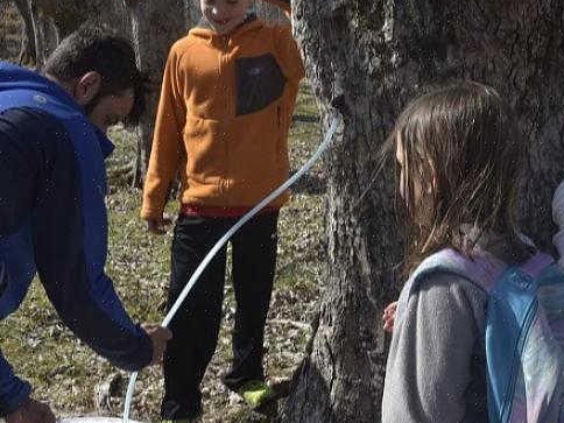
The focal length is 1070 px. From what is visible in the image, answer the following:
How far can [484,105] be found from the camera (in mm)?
2143

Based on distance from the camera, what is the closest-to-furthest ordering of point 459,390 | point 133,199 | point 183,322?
point 459,390
point 183,322
point 133,199

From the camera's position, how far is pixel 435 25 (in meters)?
2.91

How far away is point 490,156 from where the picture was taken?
2128 mm

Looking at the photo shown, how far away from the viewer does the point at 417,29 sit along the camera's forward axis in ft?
9.65

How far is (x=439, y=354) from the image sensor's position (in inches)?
79.7

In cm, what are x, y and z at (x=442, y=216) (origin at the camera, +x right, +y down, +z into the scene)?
(32, 1, 213)

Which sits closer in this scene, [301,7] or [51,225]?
[51,225]

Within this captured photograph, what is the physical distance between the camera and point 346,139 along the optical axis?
125 inches

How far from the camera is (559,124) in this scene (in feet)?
9.53

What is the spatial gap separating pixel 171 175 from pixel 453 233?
2.44 meters

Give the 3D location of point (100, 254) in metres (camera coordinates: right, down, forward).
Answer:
(-0.45, 0.11, 2.63)

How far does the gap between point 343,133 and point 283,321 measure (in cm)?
247

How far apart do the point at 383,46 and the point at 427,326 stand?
1197 mm

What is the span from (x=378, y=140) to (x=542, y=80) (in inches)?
19.6

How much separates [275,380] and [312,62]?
1.87m

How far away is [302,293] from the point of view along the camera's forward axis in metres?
6.04

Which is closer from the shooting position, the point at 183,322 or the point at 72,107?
the point at 72,107

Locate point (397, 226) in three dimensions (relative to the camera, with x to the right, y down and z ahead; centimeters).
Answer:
(34, 4, 313)

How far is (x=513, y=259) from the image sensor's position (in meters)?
2.12

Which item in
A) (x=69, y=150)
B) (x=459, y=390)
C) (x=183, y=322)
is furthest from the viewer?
(x=183, y=322)

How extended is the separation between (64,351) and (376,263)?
266 centimetres

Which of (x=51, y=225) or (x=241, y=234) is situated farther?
(x=241, y=234)
